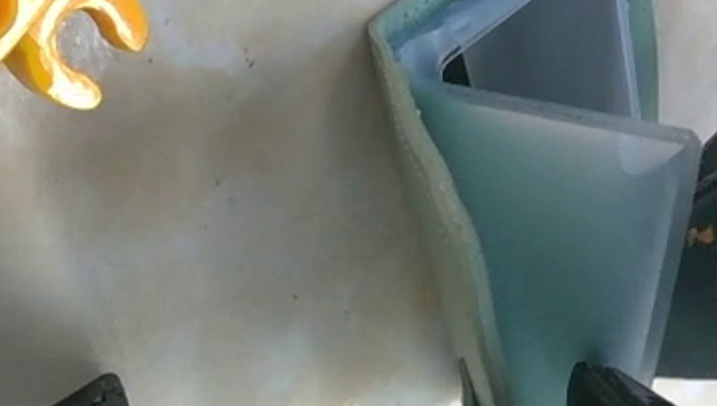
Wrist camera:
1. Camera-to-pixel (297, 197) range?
17.0 cm.
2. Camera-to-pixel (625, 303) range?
14.2 cm.
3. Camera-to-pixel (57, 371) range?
14.4 cm.
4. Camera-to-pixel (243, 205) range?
16.2 cm.
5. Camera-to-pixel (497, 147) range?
14.7 cm.
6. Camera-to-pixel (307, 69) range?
16.4 cm.
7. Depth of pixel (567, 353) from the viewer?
15.1 cm.
